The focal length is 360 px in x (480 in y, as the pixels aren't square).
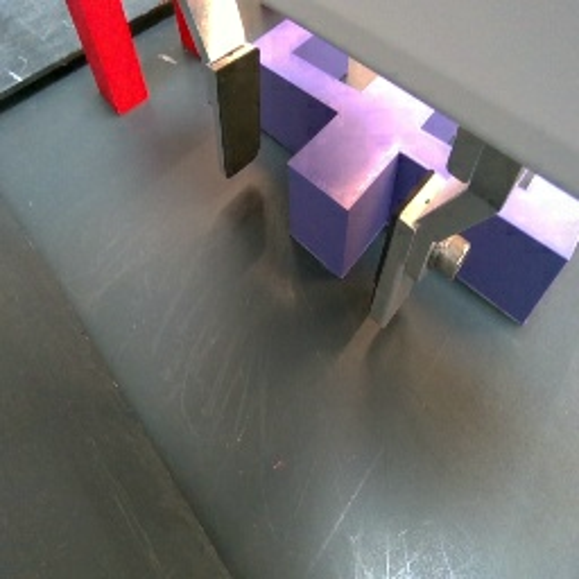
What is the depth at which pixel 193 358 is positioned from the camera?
0.443 feet

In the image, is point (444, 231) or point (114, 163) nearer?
point (444, 231)

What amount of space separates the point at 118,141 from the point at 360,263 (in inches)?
5.71

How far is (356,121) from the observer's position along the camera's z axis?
0.489ft

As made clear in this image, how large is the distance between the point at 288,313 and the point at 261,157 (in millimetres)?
76

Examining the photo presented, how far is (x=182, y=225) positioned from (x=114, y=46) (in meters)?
0.093

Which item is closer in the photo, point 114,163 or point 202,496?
point 202,496

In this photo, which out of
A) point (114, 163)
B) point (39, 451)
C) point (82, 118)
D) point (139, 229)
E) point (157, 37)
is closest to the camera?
point (39, 451)

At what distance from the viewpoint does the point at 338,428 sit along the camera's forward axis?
0.397 feet

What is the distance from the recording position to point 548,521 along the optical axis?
0.106 metres

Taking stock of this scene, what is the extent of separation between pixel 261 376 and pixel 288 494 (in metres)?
0.033

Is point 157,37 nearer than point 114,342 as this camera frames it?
No

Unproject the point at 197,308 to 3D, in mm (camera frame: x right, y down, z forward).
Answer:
(-35, 5, 145)

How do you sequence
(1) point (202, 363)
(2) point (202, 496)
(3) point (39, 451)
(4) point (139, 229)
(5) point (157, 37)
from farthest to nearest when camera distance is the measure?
(5) point (157, 37) → (4) point (139, 229) → (1) point (202, 363) → (2) point (202, 496) → (3) point (39, 451)

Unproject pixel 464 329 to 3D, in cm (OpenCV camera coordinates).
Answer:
(7.1, 1.1, 13.7)

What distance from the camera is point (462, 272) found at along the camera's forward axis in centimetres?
14.4

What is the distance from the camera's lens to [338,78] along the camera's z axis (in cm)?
21.5

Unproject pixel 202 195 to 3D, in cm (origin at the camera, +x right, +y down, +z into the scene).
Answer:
(-4.0, -3.6, 17.6)

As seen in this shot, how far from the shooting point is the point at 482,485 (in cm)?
11.1

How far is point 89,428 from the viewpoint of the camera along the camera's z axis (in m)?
0.102

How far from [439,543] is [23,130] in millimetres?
260

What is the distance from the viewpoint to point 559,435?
117 millimetres

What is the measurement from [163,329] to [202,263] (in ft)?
0.092
